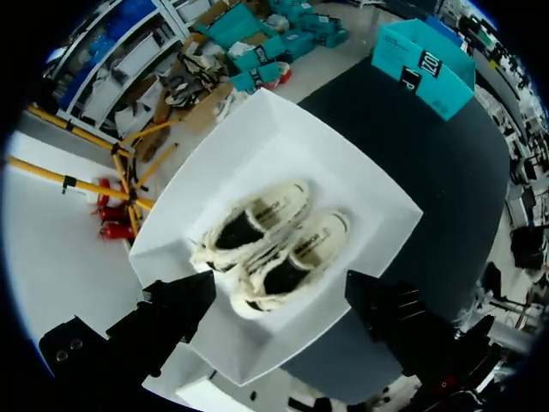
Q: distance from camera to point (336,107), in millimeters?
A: Approximately 362 mm.
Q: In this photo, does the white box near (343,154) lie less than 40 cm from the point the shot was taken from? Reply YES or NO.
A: YES.
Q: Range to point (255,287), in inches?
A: Approximately 10.4 in.
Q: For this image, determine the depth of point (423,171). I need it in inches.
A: Approximately 12.2 in.
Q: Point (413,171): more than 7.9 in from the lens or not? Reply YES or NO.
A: YES.
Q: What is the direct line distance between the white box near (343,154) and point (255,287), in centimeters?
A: Approximately 24.1 cm.
